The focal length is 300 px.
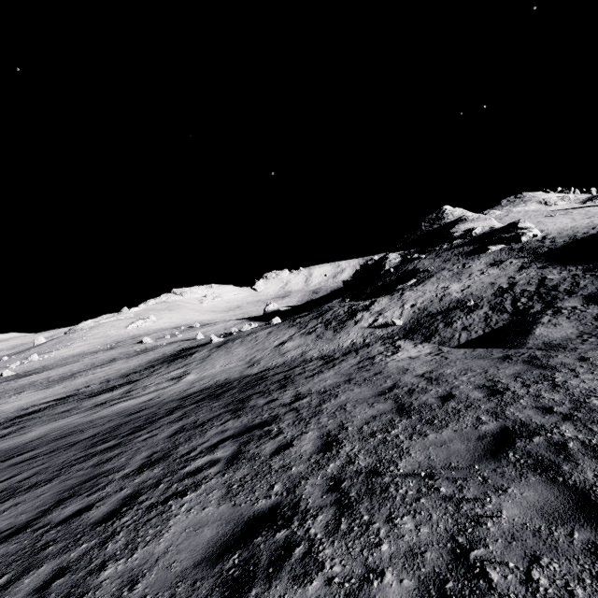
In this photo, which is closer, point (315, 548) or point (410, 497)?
point (315, 548)

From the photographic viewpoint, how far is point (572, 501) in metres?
3.35

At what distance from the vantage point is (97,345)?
79000 mm

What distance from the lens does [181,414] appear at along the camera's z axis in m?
12.0

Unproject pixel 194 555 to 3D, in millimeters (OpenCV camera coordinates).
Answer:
(-1371, 3374, 3934)

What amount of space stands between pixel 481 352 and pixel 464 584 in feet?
33.6

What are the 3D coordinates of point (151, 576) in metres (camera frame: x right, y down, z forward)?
(-1.84, 3.47, 3.74)

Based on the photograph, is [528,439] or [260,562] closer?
[260,562]

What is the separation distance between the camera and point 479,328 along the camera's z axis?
50.3 feet

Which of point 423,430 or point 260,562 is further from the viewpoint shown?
point 423,430

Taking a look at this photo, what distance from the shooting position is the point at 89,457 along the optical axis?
9375mm

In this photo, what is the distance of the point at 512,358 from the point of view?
944 centimetres

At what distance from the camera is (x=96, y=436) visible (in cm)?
1183

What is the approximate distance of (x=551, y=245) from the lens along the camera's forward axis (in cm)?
2997

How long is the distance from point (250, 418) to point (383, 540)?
6.33m

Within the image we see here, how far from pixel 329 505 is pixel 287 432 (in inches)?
126

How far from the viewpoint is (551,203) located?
201 feet

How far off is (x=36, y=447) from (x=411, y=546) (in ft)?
51.9

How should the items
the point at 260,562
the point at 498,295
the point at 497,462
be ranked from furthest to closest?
1. the point at 498,295
2. the point at 497,462
3. the point at 260,562

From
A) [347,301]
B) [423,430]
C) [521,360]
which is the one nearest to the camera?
[423,430]

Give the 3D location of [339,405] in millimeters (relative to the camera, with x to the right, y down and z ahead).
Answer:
(1164, 3037, 8562)

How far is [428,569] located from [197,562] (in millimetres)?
2789

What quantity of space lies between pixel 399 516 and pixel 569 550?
164 cm
